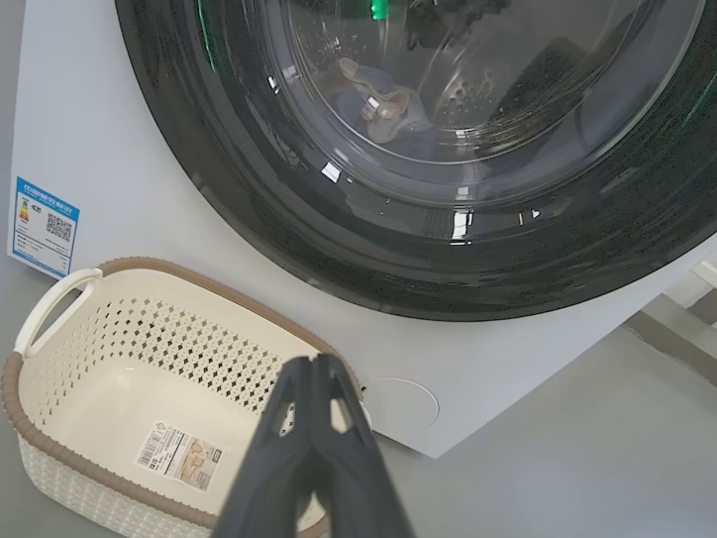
Q: Now determine: the spot at pixel (84,281) or the spot at pixel (55,209), which is farther from the camera?
A: The spot at pixel (55,209).
Q: Find the real distance, not the image one, between the spot at pixel (284,313) and the spot at pixel (629,20). Round it.
A: 15 inches.
Q: What's the difference between how far the spot at pixel (284,313) is and how far the spot at pixel (533,124) is from the camera? Round it.
A: 5 inches.
Q: Distance of the spot at pixel (629,20) from camera < 23 inches?
A: Yes.
Q: How far does the camera sit from the spot at pixel (217,334)? Round it.
A: 20 inches.
